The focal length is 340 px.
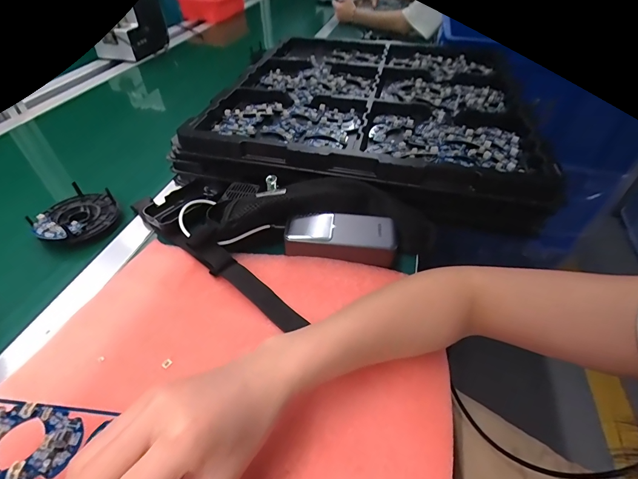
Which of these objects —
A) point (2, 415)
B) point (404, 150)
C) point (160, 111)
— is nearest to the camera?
point (2, 415)

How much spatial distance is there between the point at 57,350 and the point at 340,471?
0.282 meters

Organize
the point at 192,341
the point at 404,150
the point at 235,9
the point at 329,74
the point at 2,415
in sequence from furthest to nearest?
the point at 235,9 → the point at 329,74 → the point at 404,150 → the point at 192,341 → the point at 2,415

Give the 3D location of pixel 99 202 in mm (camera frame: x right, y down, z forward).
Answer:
(-314, -52, 486)

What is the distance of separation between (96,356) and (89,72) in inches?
39.14

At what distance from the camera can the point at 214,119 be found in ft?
1.741

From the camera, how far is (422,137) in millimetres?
503

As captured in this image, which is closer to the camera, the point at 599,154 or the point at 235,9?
the point at 599,154

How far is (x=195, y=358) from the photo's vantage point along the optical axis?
1.077 feet

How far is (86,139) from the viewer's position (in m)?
1.081

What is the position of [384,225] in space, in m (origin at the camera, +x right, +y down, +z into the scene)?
(0.077, -0.017, 0.403)

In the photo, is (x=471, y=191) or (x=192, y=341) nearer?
(x=192, y=341)

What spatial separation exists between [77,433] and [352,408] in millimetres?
208

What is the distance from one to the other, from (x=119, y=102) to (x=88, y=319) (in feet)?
3.143

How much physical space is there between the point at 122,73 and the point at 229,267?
0.923 meters

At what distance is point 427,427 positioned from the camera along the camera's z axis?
290 millimetres

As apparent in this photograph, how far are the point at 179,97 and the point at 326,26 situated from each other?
2.358 feet

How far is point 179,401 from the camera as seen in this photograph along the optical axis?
179mm

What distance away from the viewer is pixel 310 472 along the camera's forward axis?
10.28 inches

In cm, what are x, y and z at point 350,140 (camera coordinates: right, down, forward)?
(4.7, -14.6, 50.4)

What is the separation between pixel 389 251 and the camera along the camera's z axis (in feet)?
1.264

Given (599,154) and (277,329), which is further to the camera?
(599,154)

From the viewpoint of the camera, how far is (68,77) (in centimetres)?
96.5
